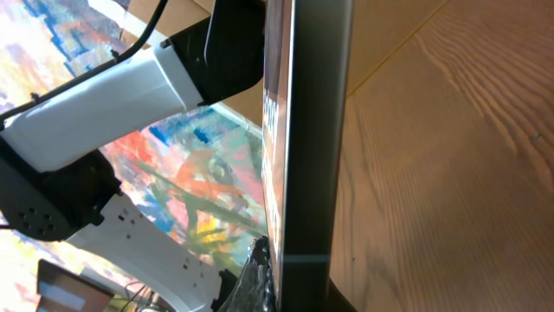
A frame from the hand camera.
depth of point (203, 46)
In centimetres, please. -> The depth is 20.9 centimetres.
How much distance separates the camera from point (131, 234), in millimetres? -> Approximately 337 millimetres.
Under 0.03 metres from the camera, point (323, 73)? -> No
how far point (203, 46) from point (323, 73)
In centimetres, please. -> Around 18.5 centimetres, point to point.
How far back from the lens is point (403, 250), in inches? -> Estimated at 14.4 inches.
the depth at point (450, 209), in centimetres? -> Somewhere near 34.1 centimetres.
